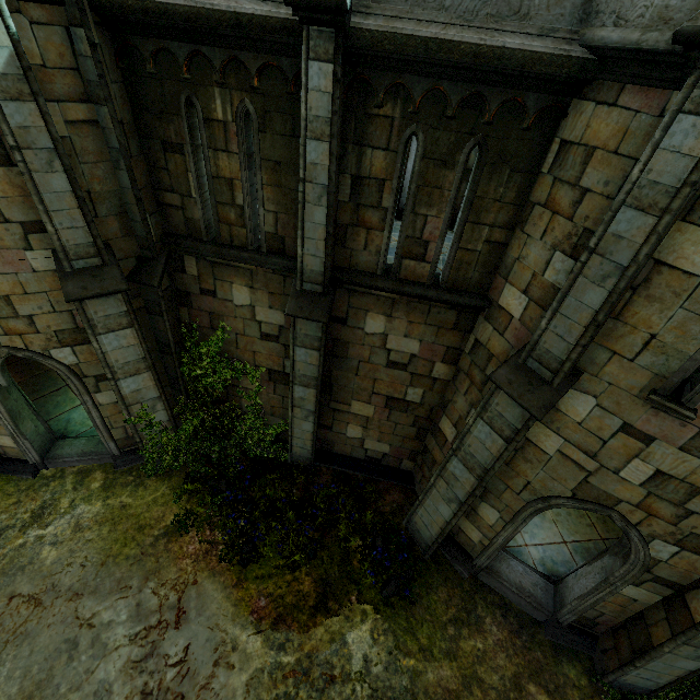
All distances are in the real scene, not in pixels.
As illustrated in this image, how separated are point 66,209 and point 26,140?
103 centimetres

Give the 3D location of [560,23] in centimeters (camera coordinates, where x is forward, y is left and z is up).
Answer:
(422, -254, 394)

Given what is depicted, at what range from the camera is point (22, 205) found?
582 centimetres

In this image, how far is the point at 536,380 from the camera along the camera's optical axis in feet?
18.2

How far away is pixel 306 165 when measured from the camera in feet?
18.1

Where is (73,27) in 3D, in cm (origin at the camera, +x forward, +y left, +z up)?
(501, 395, 461)

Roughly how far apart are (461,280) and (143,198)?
6.20 meters

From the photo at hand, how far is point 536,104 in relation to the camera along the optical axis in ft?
15.6

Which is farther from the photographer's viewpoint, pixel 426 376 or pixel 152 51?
pixel 426 376

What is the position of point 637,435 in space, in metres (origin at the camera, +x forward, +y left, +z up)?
(5.07, -4.16, -1.24)

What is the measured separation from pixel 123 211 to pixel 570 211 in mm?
7671

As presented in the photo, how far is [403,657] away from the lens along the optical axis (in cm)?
718

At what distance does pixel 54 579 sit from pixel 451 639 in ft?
28.4

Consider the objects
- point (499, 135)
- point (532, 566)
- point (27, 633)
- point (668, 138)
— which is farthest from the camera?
point (532, 566)

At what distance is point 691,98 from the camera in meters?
3.35

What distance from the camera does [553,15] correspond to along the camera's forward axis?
4.19 metres

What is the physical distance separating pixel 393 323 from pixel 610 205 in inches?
160

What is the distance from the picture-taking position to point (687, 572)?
228 inches

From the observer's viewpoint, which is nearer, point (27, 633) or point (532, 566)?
point (27, 633)

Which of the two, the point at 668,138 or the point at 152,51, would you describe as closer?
the point at 668,138

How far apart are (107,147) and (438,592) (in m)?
11.3

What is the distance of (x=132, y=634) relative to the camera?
6.97 m

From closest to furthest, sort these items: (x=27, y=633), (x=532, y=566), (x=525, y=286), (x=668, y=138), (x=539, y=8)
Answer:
(x=668, y=138), (x=539, y=8), (x=525, y=286), (x=27, y=633), (x=532, y=566)
